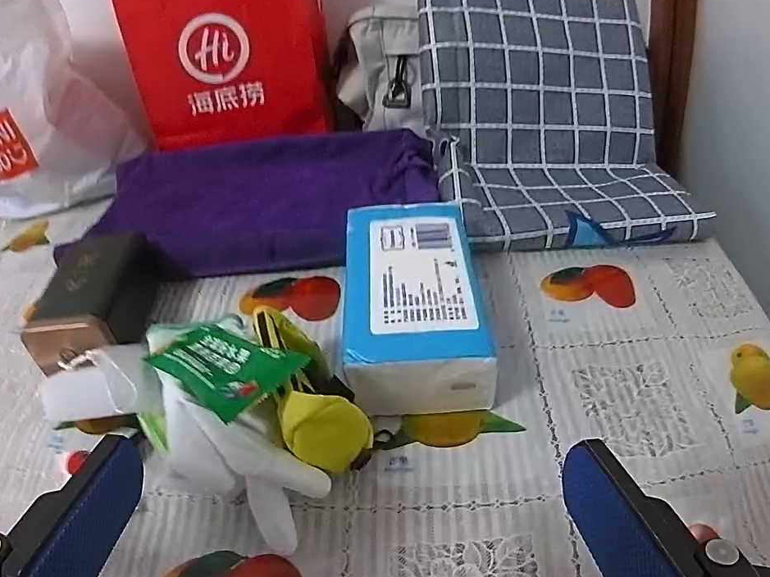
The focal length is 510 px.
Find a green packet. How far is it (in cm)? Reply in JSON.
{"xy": [220, 367], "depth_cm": 27.2}
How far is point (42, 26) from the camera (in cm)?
43.0
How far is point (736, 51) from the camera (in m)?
0.439
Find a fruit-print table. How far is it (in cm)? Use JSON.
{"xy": [631, 412], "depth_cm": 29.0}
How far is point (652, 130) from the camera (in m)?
0.482
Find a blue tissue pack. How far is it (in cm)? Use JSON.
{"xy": [413, 297], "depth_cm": 31.0}
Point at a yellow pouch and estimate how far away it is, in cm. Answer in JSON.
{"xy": [327, 433], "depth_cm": 25.1}
